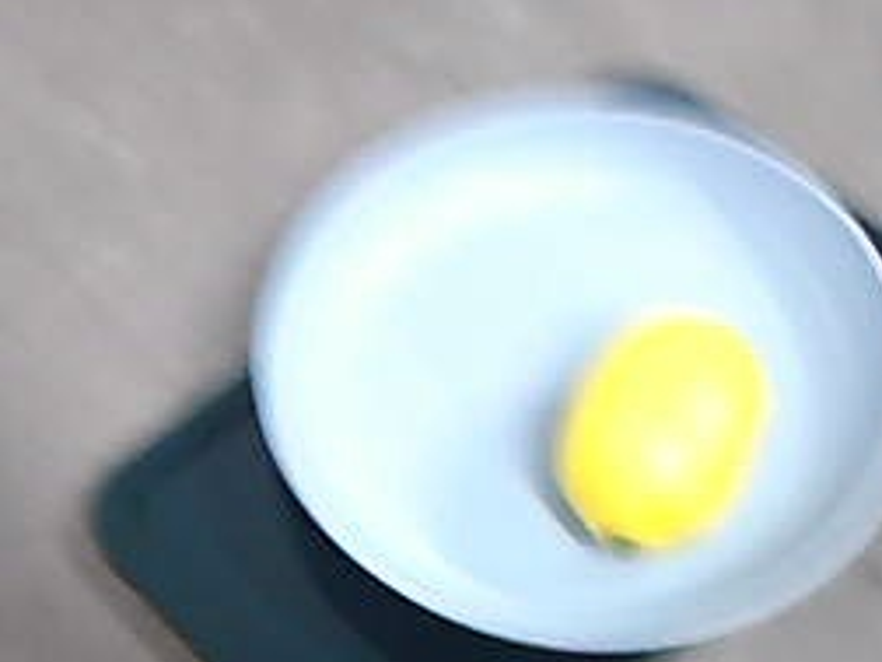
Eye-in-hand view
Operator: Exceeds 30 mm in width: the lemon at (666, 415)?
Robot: yes
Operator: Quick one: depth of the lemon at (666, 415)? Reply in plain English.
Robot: The lemon at (666, 415) lies at roughly 460 mm from the camera.
